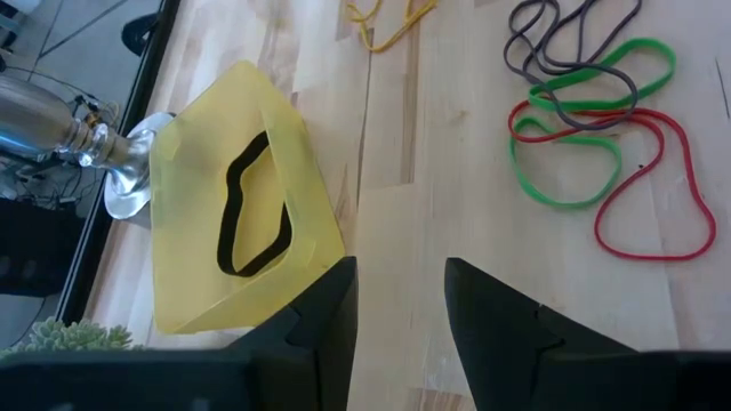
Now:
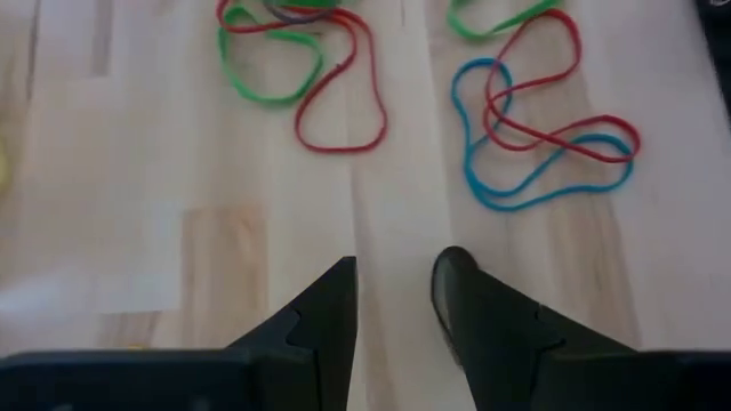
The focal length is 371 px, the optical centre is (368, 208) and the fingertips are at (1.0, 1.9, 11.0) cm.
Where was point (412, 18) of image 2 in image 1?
out of view
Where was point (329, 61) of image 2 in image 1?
[630, 162]
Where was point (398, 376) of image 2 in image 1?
out of view
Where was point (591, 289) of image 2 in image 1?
out of view
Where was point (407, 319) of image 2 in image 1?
out of view
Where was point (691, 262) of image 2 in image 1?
out of view
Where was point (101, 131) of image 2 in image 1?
[409, 231]
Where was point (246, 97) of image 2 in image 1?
[540, 202]
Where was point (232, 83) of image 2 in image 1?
[525, 189]
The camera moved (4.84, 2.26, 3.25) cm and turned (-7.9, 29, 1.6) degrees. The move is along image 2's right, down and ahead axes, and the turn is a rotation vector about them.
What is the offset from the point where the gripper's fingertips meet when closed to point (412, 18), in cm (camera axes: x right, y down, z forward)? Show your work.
In image 1: out of view, so can't triangulate
Depth ≈ 19.9 cm
Right of the camera = (x - centre x) * depth / focal length = (412 - 368) * 19.9 / 371 = 2.4 cm
Down from the camera = (y - centre y) * depth / focal length = (18 - 208) * 19.9 / 371 = -10.2 cm
From the fingertips = (right, down, depth) - fingertips = (2.4, -10.2, 19.9) - (1.0, 1.9, 11.0) = (1.4, -12.1, 8.9) cm
Between the fingers? no
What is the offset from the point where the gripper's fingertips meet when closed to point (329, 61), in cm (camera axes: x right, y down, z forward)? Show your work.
In image 1: (630, 162)
Lens distortion: small
Without the rotation = (630, 162) rotated by (7.9, -29, -1.6) degrees = (410, 117)
Shift in x = 410 - 329 = 81 px
Pixels from centre = 410 - 368 = 42 px
Depth = (focal length * move right - pixels from centre * move ahead) / shift = (371 * 4.84 - 42 * 3.25) / 81 = (1795.64 - 136.5) / 81 = 1659.14 / 81 = 20.5 cm
Right of the camera = (x - centre x) * depth / focal length = (329 - 368) * 20.5 / 371 = -2.2 cm
Down from the camera = (y - centre y) * depth / focal length = (61 - 208) * 20.5 / 371 = -8.1 cm
From the fingertips = (right, down, depth) - fingertips = (-2.2, -8.1, 20.5) - (1.0, 1.9, 11.0) = (-3.2, -10.0, 9.5) cm
Between the fingers? no
